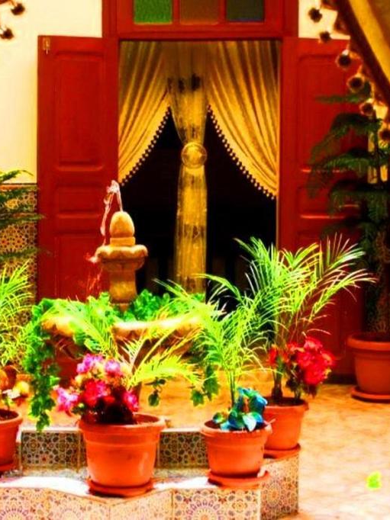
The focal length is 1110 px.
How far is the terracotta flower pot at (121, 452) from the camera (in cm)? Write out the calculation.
Endpoints: (78, 427), (165, 427)
True size: about 30.2 cm
Size in pixels = 165 - 78 = 87 px
Distance from the camera = focal length * true size / size in pixels = 1110 * 30.2 / 87 = 385.3 cm
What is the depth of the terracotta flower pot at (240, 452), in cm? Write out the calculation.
Endpoints: (200, 432), (271, 432)
True size: about 25.2 cm
Size in pixels = 271 - 200 = 71 px
Distance from the camera = focal length * true size / size in pixels = 1110 * 25.2 / 71 = 394.0 cm
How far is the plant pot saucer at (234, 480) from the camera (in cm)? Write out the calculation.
Endpoints: (207, 480), (268, 477)
True size: about 22.0 cm
Size in pixels = sqrt((268 - 207)^2 + (480 - 477)^2) = 61 px
Distance from the camera = focal length * true size / size in pixels = 1110 * 22.0 / 61 = 400.3 cm
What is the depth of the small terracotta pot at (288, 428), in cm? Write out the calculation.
Endpoints: (286, 398), (286, 450)
True size: about 20.6 cm
Size in pixels = 450 - 398 = 52 px
Distance from the camera = focal length * true size / size in pixels = 1110 * 20.6 / 52 = 439.7 cm
